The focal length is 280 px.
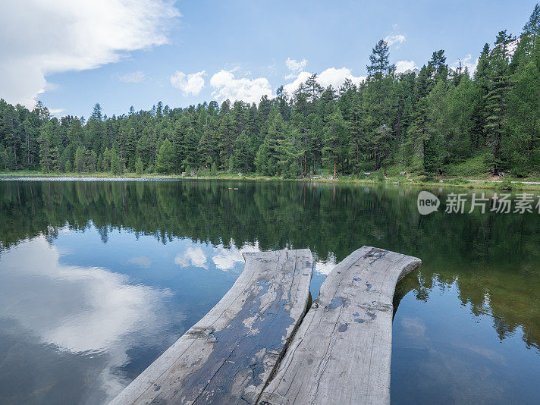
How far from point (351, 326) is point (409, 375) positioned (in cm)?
102

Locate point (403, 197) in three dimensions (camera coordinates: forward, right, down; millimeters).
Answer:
(28216, 13818, -514)

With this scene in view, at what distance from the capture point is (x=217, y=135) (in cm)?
7767

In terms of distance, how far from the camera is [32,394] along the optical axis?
145 inches

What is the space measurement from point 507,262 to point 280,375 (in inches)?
372

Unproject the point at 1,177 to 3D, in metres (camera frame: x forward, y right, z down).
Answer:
(72.07, -66.31, -6.31)

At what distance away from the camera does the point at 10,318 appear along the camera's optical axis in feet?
18.5

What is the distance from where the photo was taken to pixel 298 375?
307cm

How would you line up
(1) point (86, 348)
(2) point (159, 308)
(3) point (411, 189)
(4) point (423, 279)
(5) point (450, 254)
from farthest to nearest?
1. (3) point (411, 189)
2. (5) point (450, 254)
3. (4) point (423, 279)
4. (2) point (159, 308)
5. (1) point (86, 348)

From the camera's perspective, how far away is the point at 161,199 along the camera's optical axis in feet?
80.4

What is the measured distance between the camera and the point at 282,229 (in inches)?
526

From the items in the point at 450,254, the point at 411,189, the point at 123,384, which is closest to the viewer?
the point at 123,384

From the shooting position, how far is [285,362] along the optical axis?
3300 millimetres

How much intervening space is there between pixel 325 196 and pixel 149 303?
2459 cm

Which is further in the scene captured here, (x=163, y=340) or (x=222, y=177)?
(x=222, y=177)

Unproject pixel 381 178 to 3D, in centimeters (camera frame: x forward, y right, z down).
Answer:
(5427, 2212, -475)

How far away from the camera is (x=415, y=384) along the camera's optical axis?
12.3 feet

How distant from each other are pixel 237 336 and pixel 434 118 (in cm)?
6364

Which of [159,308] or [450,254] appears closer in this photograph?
[159,308]

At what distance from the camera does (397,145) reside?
65608 mm

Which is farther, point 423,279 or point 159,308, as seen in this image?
point 423,279

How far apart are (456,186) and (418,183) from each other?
20.0 ft

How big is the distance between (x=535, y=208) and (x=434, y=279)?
2067 cm
